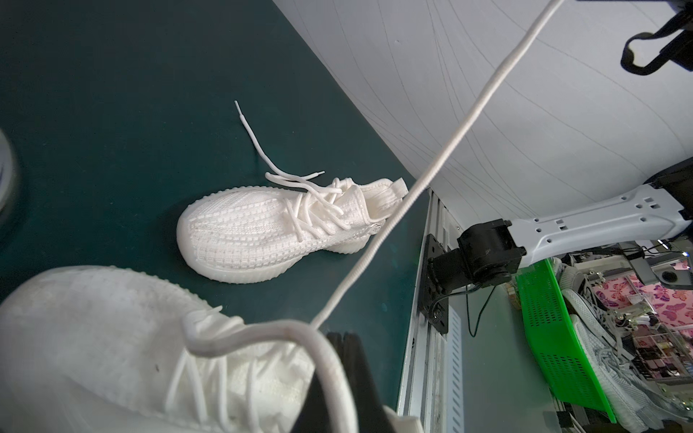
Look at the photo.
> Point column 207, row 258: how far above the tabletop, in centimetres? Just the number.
2.6
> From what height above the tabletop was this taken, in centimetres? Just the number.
22.5
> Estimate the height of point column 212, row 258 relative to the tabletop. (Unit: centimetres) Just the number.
2.7
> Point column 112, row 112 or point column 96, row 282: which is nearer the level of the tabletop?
point column 112, row 112
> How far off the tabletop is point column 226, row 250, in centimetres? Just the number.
3.2
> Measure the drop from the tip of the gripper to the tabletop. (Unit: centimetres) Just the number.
14.5
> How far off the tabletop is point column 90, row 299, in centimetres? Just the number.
4.8
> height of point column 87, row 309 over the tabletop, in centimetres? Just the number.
4.8
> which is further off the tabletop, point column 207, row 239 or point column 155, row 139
point column 207, row 239
